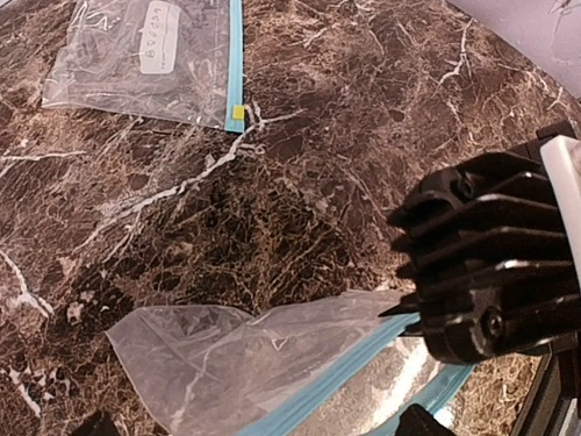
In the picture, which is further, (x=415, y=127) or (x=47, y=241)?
(x=415, y=127)

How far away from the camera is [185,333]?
254 mm

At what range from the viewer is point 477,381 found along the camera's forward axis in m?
0.278

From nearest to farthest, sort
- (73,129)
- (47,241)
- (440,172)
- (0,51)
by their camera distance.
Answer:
1. (440,172)
2. (47,241)
3. (73,129)
4. (0,51)

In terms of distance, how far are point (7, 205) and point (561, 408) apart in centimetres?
51.2

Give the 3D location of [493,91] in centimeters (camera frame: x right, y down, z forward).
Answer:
(25.1, -15.3, 43.1)

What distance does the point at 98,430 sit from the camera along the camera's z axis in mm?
76

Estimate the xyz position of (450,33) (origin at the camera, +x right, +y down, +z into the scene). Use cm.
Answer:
(21.7, -24.3, 46.6)

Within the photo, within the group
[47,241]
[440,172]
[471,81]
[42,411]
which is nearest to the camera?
[440,172]

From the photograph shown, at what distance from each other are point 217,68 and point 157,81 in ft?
0.193

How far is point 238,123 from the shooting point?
1.063 ft

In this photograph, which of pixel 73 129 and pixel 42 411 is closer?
pixel 42 411

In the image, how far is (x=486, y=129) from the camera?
397 mm

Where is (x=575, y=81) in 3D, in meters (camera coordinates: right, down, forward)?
(0.483, -0.224, 0.526)

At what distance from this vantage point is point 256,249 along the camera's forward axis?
290mm

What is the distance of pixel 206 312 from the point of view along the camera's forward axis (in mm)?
263

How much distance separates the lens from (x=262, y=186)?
0.312m

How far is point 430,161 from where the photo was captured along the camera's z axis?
14.13 inches

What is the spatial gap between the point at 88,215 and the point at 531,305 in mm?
289

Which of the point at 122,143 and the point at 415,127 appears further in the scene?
the point at 415,127

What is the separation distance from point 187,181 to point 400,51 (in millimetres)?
289

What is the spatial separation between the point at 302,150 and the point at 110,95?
0.171 metres

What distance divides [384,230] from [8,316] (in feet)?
0.971
